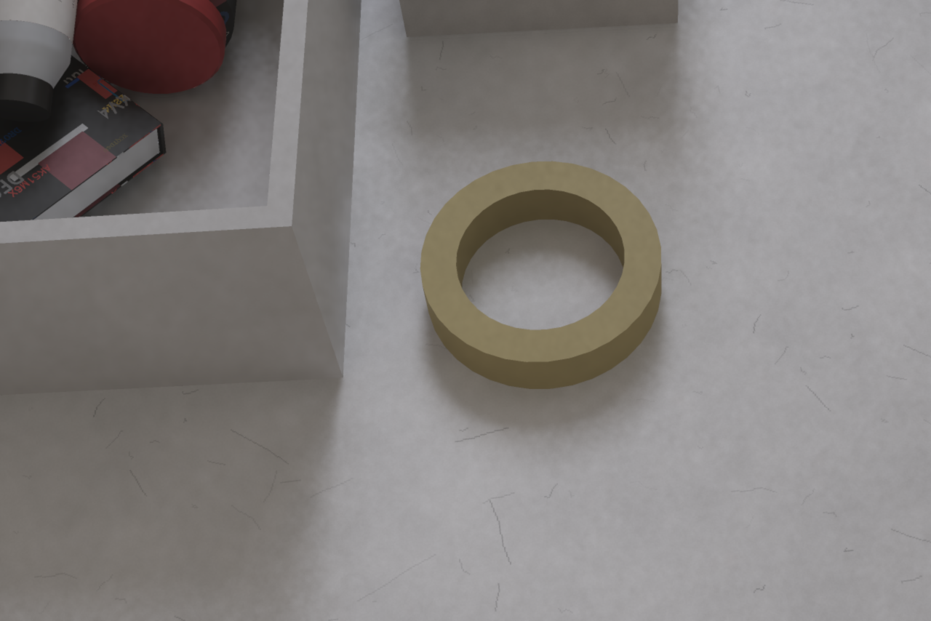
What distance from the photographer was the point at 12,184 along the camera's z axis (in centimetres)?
75.6

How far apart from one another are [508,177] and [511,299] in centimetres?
5.8

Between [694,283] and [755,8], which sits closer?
[694,283]

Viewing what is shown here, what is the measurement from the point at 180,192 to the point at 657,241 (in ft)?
0.783

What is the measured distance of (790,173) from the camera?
769 mm

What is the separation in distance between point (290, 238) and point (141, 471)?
14.8 centimetres

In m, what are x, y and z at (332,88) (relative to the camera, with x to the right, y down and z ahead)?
(-0.062, -0.102, 0.748)

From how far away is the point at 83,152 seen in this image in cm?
77.0

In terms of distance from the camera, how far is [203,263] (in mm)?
657

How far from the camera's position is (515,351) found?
0.705 m

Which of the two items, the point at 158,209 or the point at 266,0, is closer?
the point at 158,209

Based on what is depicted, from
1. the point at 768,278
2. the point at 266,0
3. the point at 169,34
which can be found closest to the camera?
the point at 768,278

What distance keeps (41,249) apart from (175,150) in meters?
0.175

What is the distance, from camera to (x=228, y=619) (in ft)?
2.226

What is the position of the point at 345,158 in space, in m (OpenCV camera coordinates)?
(-0.057, -0.073, 0.775)

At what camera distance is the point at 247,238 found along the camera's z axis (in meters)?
0.641

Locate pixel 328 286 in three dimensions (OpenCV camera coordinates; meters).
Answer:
(-0.060, -0.010, 0.710)

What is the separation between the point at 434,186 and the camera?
787 mm

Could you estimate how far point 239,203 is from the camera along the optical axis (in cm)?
79.0

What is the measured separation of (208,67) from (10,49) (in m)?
0.102

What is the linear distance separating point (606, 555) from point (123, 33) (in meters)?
0.345

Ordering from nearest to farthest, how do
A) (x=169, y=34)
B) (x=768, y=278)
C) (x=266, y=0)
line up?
(x=768, y=278)
(x=169, y=34)
(x=266, y=0)

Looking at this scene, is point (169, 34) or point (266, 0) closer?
point (169, 34)
